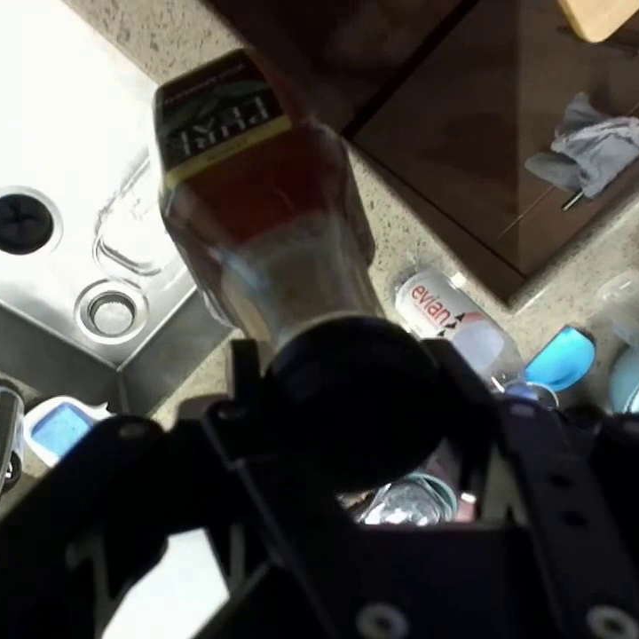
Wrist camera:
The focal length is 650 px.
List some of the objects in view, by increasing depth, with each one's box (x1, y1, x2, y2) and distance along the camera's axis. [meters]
1. evian water bottle: [394, 267, 524, 390], 0.812 m
2. clear plastic bottle: [356, 470, 459, 526], 1.022 m

